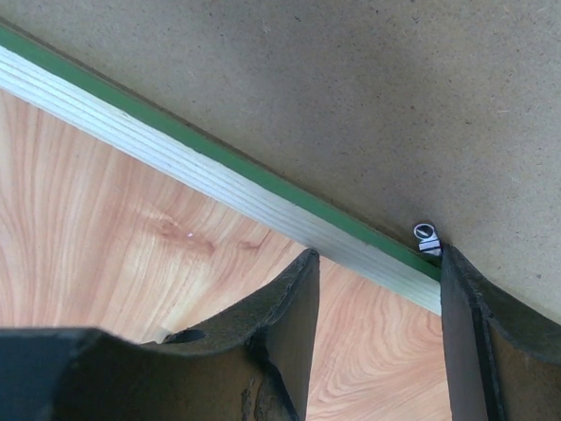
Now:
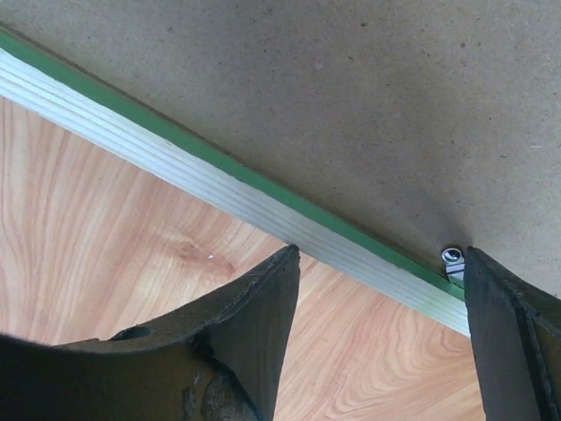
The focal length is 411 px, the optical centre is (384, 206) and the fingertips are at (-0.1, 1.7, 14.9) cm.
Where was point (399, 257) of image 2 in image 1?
[370, 234]
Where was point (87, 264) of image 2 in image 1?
[76, 241]
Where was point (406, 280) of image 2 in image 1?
[377, 258]
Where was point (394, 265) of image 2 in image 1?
[363, 242]
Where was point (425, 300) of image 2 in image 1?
[398, 279]
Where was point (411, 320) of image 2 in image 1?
[395, 303]
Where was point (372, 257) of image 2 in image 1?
[341, 234]
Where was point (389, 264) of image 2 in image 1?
[357, 240]
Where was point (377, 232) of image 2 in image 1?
[346, 207]
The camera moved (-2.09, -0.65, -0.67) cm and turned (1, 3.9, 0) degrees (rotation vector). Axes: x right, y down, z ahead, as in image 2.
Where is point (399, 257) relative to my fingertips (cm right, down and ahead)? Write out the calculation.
Match in image 1: (370, 234)
Lens distortion: small
Without the rotation = (370, 234) rotated by (-1, -3.9, 0) degrees = (342, 241)
Disparity in x = 342 - 399 = -57 px
Pixels from centre = 342 - 384 = -42 px
Depth = (focal length * move right - pixels from centre * move ahead) / disparity = (411 * (-2.09) - (-42) * (-0.67)) / (-57) = (-858.99 - 28.14) / (-57) = -887.13 / (-57) = 15.6 cm
Right of the camera = (x - centre x) * depth / focal length = (399 - 384) * 15.6 / 411 = 0.6 cm
Down from the camera = (y - centre y) * depth / focal length = (257 - 206) * 15.6 / 411 = 1.9 cm
From the fingertips = (right, down, depth) - fingertips = (0.6, 1.9, 15.6) - (-0.1, 1.7, 14.9) = (0.7, 0.2, 0.7) cm
If I closed now, would that point be between the fingertips? yes
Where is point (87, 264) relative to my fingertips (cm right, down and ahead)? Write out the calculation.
Match in image 1: (76, 241)
Lens distortion: small
Without the rotation = (76, 241) rotated by (-1, -3.9, 0) degrees = (29, 250)
Disparity in x = 29 - 87 = -58 px
Pixels from centre = 29 - 384 = -355 px
Depth = (focal length * move right - pixels from centre * move ahead) / disparity = (411 * (-2.09) - (-355) * (-0.67)) / (-58) = (-858.99 - 237.85) / (-58) = -1096.84 / (-58) = 18.9 cm
Right of the camera ≈ -13.8 cm
Down from the camera ≈ 2.7 cm
From the fingertips = (right, down, depth) - fingertips = (-13.8, 2.7, 18.9) - (-0.1, 1.7, 14.9) = (-13.7, 1.0, 4.0) cm
If I closed now, would that point be between the fingertips? no
